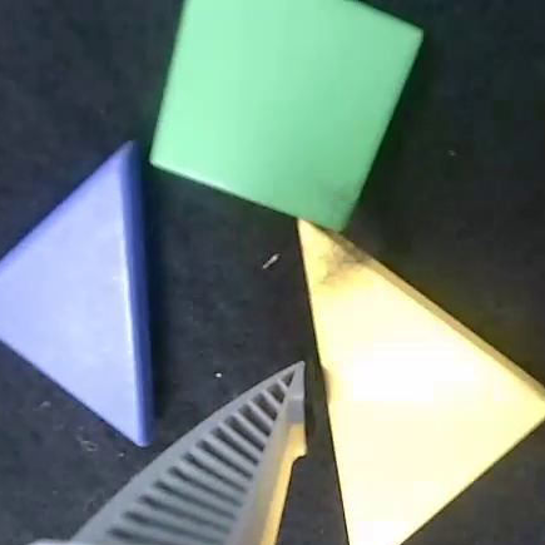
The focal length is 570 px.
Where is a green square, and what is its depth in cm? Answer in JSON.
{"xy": [283, 110], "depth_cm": 9.1}
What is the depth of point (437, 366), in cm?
11.6
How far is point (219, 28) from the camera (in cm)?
8.5
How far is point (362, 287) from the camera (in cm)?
11.1
